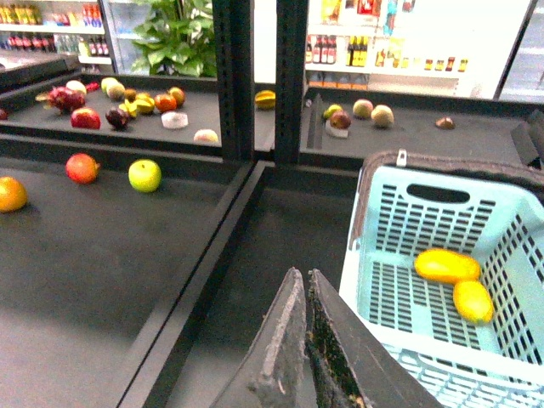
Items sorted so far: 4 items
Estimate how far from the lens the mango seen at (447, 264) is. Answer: 62 centimeters
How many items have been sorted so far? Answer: So far, 4 items have been sorted.
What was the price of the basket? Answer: The price of the basket cannot be determined from the photo.
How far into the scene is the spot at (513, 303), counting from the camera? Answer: 52 centimeters
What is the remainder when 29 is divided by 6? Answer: The remainder is 5
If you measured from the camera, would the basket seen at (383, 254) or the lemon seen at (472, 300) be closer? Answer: the lemon
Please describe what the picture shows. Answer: The picture shows a dark gripper reaching over a dark surface with assorted fruit on it and a pale basket on the right, with shelves of bottles and a leafy plant in the background.
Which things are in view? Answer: Fruit, a basket, shelves, bottles, a plant and a gripper
